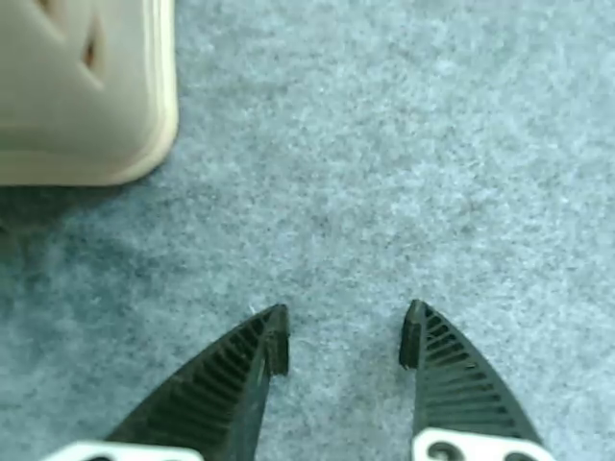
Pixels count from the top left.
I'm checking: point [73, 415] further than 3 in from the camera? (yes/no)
yes
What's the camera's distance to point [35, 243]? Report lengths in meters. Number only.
0.133
